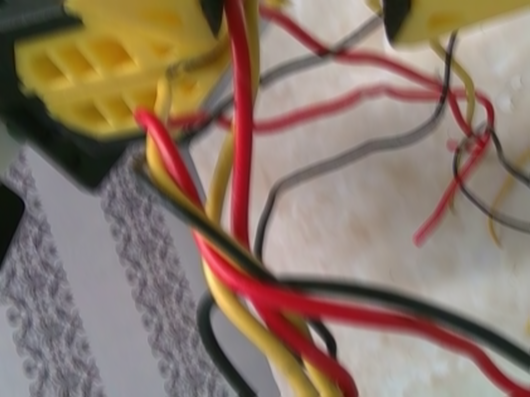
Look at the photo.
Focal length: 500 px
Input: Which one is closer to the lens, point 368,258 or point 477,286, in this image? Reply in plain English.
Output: Point 477,286 sits closer.
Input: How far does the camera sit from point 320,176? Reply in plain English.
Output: About 38.0 centimeters from the camera.
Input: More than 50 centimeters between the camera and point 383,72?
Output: No
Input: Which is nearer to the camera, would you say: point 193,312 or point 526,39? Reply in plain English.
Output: Point 526,39 is nearer.
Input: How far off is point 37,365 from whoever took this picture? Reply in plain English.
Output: 56.4 centimeters from the camera.
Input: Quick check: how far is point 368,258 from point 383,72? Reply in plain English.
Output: About 13.4 centimeters, straight-line.
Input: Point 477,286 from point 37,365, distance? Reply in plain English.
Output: Around 49.2 centimeters.
